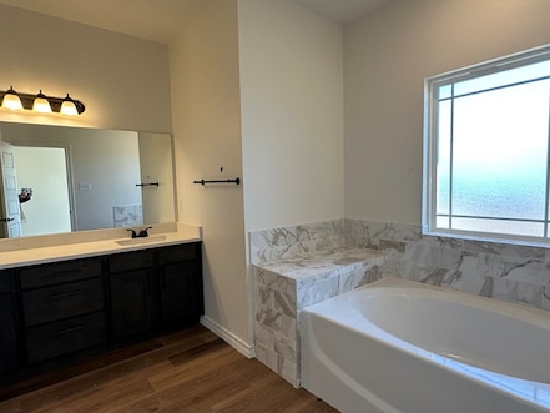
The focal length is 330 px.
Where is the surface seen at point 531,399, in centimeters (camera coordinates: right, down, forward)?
(97, 73, 122)

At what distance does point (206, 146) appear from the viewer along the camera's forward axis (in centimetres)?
287

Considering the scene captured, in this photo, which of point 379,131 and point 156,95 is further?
point 156,95

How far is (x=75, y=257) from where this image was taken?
248cm

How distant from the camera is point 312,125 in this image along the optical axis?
9.41 ft

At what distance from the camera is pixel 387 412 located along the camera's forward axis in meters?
1.68

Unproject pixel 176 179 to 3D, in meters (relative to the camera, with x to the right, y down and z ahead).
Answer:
(-0.98, -0.27, 3.38)

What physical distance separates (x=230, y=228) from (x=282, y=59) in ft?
4.59

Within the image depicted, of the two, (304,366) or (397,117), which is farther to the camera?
(397,117)

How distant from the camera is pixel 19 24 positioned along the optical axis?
2.69 meters

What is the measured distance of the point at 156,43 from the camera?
10.9ft

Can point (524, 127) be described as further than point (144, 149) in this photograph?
No

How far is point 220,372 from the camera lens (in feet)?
7.74

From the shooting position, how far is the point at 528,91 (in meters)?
2.06

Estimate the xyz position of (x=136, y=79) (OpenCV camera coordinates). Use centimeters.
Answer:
(-131, -120, 323)

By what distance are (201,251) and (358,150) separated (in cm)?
170

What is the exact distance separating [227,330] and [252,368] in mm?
484

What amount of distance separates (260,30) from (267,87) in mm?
411

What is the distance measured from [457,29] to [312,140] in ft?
4.19

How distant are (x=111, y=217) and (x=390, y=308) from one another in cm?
258

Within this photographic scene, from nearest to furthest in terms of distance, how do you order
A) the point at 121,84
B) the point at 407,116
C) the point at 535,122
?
the point at 535,122, the point at 407,116, the point at 121,84

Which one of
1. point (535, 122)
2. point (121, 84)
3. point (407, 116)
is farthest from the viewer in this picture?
point (121, 84)

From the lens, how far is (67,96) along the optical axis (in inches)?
115
